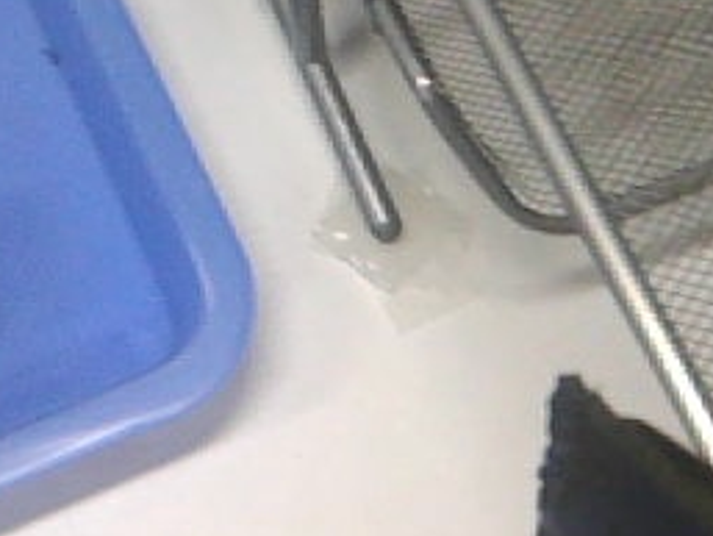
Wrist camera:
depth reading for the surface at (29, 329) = 14.9 in
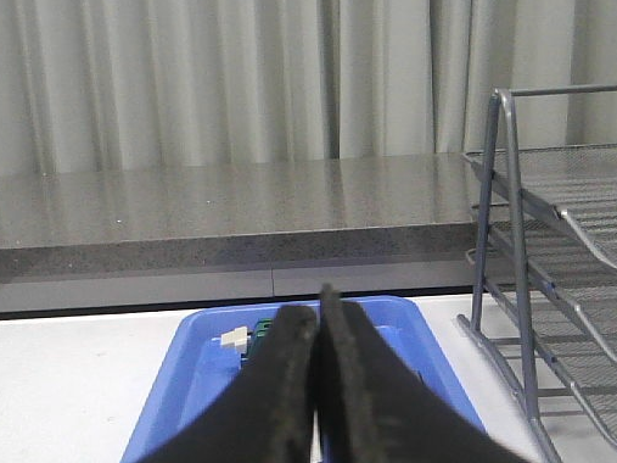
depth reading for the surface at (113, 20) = 44.7 in
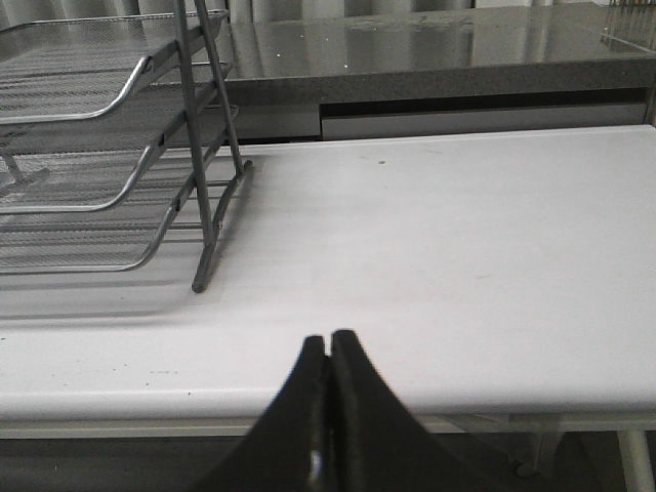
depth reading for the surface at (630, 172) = 23.6 in
